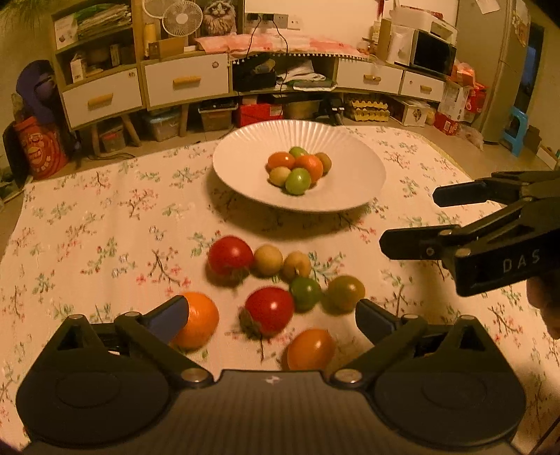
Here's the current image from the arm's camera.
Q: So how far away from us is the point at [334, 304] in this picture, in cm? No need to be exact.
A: Approximately 21 cm.
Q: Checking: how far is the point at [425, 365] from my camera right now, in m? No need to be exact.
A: I'd say 0.05 m.
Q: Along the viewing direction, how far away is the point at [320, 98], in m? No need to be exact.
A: 1.24 m from the camera.
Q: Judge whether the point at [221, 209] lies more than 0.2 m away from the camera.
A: yep
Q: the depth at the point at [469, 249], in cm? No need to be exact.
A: Looks like 8 cm.
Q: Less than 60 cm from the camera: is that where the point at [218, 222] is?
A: yep
